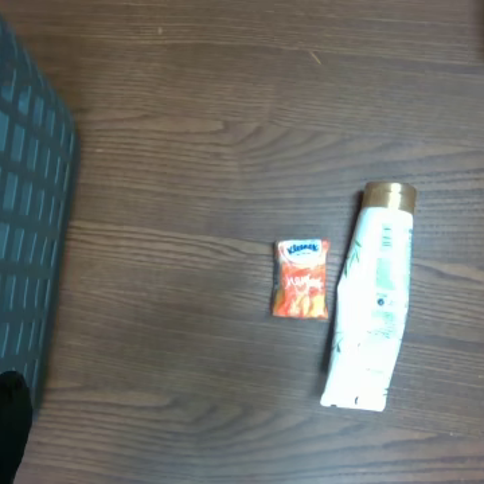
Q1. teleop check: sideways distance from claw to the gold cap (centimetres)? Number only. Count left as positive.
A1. -12.3

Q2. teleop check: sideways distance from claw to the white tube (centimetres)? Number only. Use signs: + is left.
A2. -11.2

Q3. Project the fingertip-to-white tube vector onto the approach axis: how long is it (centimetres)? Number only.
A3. 27.5

